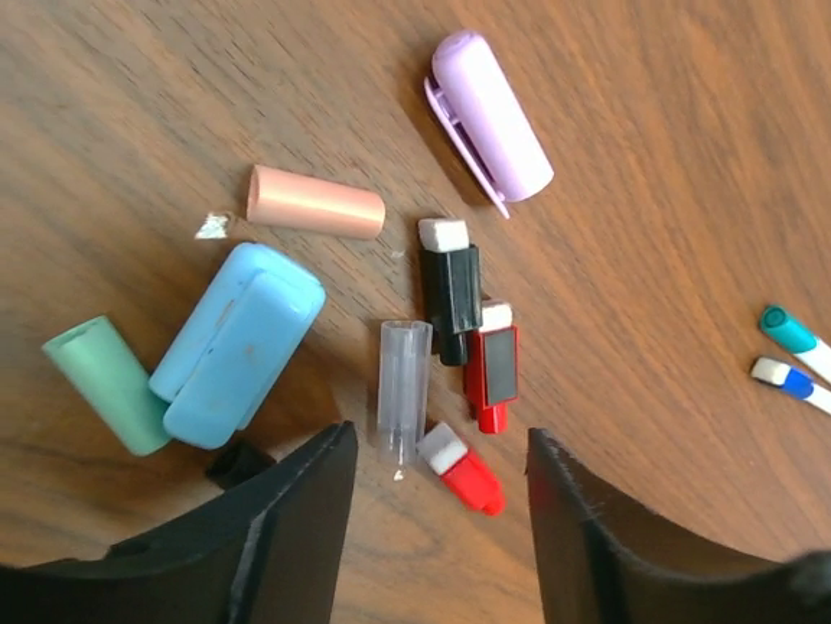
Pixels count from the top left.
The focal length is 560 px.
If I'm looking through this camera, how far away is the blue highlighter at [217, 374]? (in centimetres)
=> 12.1
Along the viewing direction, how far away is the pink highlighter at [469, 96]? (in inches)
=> 5.1
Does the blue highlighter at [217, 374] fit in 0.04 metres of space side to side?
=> Yep.
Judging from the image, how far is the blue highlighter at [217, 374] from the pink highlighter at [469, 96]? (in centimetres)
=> 8.5
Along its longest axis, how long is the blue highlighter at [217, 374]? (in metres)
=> 0.046
